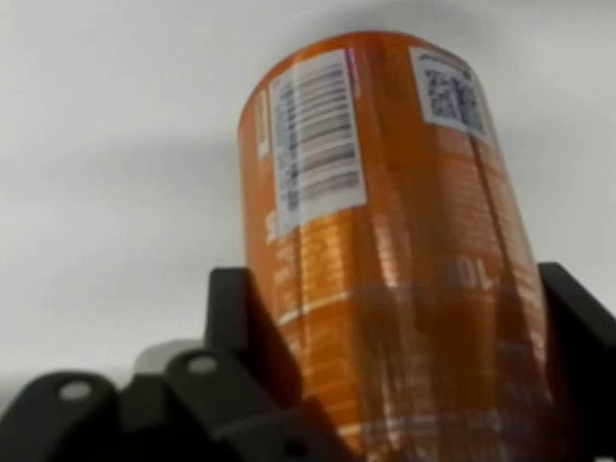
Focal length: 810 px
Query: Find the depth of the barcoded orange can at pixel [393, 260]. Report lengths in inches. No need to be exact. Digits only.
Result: 5
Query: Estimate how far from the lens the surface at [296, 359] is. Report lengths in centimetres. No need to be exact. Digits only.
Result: 13
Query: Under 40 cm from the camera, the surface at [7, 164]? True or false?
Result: True.
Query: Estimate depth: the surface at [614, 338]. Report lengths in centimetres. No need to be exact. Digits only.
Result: 13
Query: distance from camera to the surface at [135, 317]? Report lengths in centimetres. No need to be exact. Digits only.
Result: 33
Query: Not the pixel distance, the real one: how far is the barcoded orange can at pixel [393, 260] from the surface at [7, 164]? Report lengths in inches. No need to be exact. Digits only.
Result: 7
